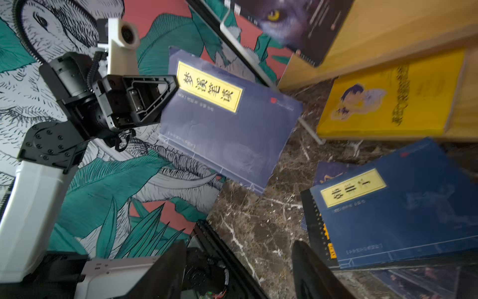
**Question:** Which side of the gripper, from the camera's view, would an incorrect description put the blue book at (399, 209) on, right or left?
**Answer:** left

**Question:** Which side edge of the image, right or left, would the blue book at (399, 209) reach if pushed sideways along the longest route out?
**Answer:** left

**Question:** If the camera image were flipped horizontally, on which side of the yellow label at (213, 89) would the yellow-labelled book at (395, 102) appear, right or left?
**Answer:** left

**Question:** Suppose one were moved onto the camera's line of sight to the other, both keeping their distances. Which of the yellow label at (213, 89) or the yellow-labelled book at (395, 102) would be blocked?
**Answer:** the yellow-labelled book

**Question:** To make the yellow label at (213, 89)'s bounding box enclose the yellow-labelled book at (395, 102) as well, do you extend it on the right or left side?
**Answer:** right

